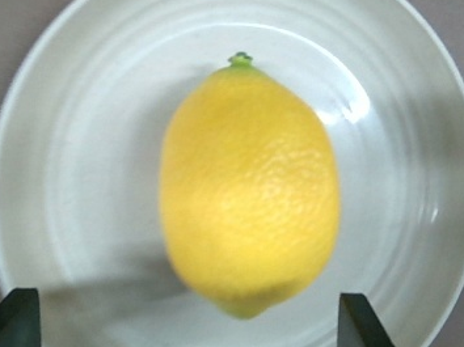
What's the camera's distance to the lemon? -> 148 mm
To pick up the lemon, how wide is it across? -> 67 mm
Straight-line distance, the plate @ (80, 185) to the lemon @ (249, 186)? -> 78 mm
